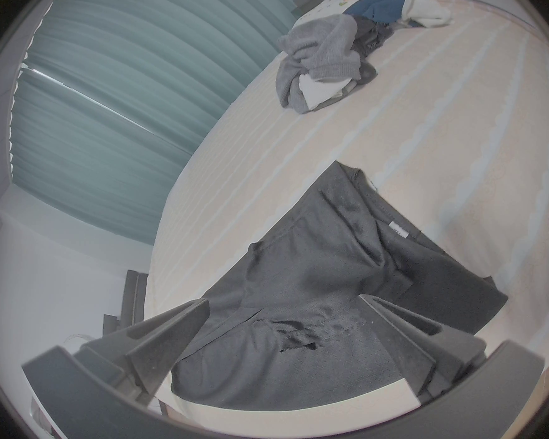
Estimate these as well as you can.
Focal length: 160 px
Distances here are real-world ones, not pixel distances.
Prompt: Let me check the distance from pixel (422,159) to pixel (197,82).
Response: 1524 mm.

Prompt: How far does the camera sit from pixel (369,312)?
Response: 70 mm.

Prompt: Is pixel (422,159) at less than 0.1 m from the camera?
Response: No.

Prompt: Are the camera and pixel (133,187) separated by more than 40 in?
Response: Yes.

